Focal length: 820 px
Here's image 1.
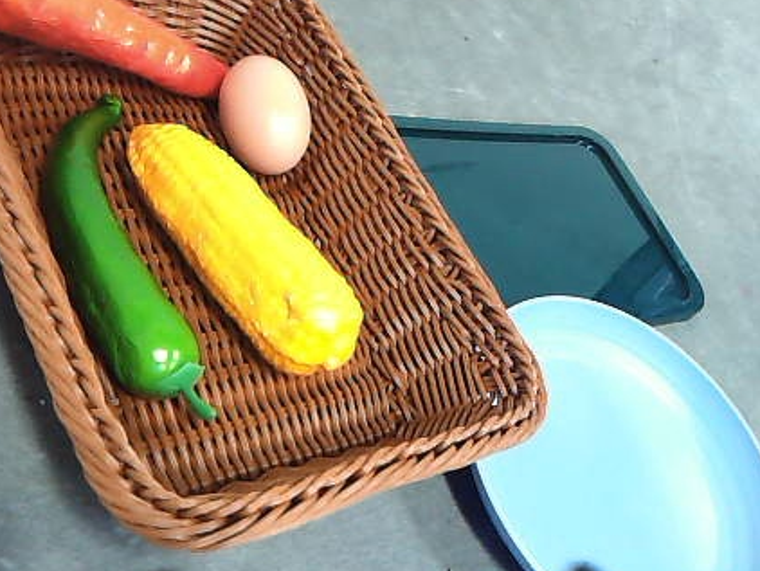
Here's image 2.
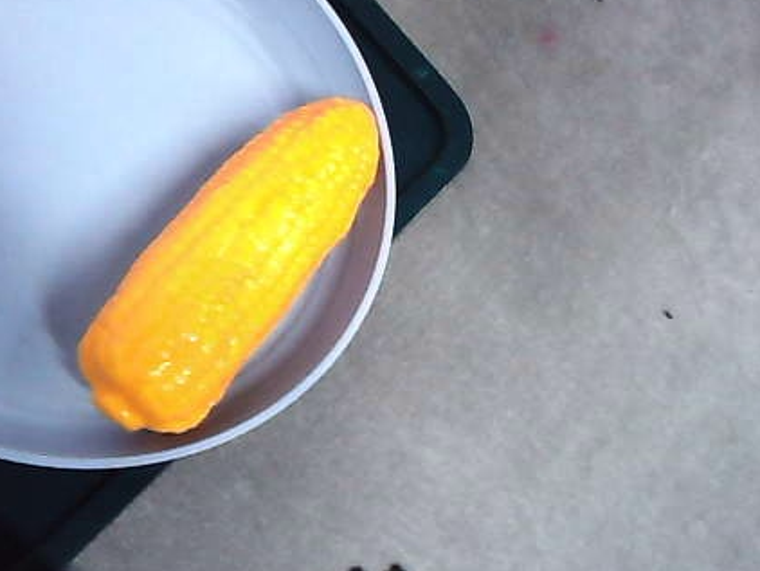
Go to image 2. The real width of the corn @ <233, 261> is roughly 5 cm.
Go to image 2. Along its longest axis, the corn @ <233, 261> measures 14 cm.
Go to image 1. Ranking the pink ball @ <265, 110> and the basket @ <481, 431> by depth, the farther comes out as the pink ball.
